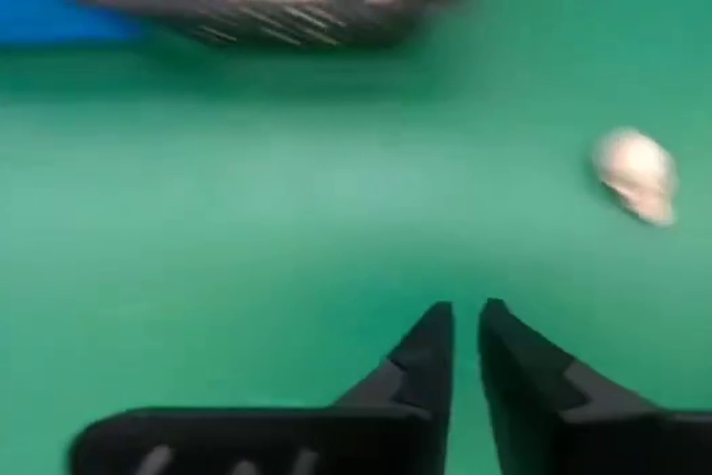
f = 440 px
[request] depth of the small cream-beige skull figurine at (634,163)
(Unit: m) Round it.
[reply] 0.15
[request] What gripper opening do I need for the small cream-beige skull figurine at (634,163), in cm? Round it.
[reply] 2
